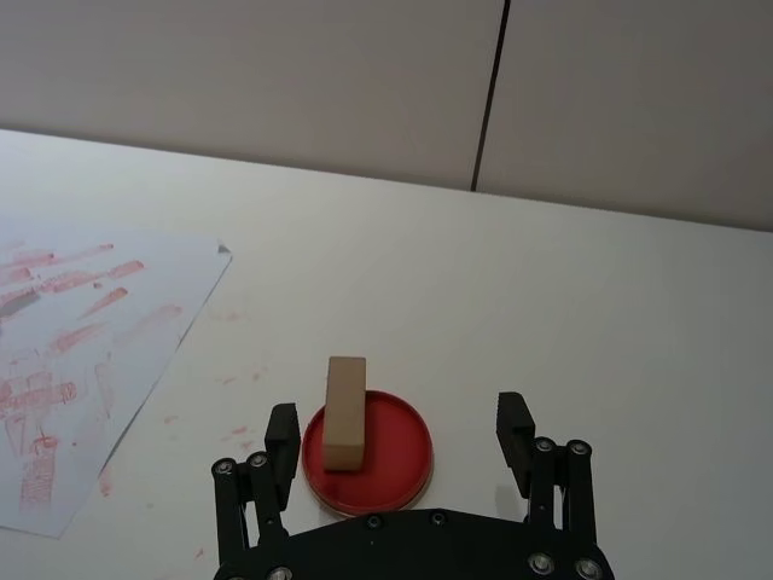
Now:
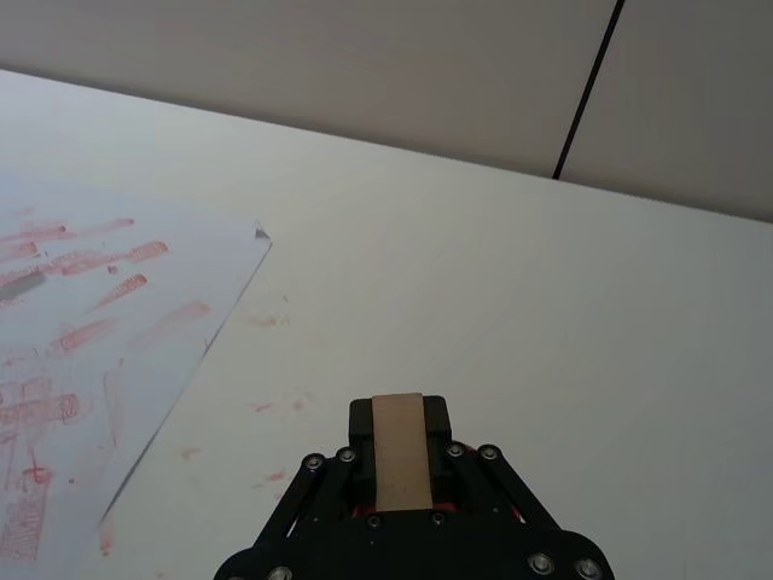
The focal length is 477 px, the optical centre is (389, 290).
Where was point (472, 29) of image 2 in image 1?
[389, 74]
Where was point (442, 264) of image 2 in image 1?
[375, 263]
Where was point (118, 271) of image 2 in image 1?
[102, 286]
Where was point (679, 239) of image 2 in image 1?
[572, 232]
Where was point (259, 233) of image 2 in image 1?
[221, 249]
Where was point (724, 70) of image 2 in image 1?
[589, 96]
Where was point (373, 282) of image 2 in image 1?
[317, 281]
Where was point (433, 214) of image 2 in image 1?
[367, 225]
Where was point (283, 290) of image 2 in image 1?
[242, 292]
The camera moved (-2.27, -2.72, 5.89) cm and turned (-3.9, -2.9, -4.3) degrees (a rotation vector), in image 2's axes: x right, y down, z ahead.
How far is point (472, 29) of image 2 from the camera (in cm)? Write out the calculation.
In image 1: (389, 74)
Lens distortion: small
Corrected for the turn = (389, 74) rotated by (3.9, 2.9, 4.3) degrees = (432, 35)
Shift in x = 432 − 472 = -40 px
Pixels from centre = 432 − 389 = 43 px
Depth = (focal length × move right − pixels from centre × move ahead) ÷ shift = (477 × (-2.27) − 43 × 5.89) ÷ (-40) = (-1082.79 − 253.27) ÷ (-40) = -1336.06 ÷ (-40) = 33.4 cm
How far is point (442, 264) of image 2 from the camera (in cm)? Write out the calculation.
In image 1: (375, 263)
Lens distortion: small
Corrected for the turn = (375, 263) rotated by (3.9, 2.9, 4.3) degrees = (402, 230)
Shift in x = 402 − 442 = -40 px
Pixels from centre = 402 − 389 = 13 px
Depth = (focal length × move right − pixels from centre × move ahead) ÷ shift = (477 × (-2.27) − 13 × 5.89) ÷ (-40) = (-1082.79 − 76.57) ÷ (-40) = -1159.36 ÷ (-40) = 29.0 cm
